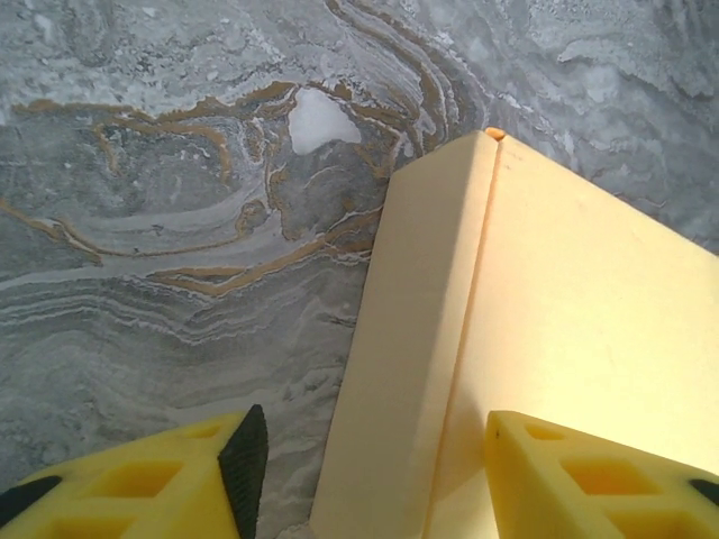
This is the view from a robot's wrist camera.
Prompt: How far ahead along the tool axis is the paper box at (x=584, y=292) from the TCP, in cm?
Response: That'd be 2.7 centimeters.

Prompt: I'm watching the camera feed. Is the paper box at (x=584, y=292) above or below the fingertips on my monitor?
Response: In the picture, the paper box at (x=584, y=292) is above the fingertips.

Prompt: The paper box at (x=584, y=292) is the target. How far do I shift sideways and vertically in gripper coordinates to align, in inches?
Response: Move the gripper 2.1 inches right and 0.8 inches up.

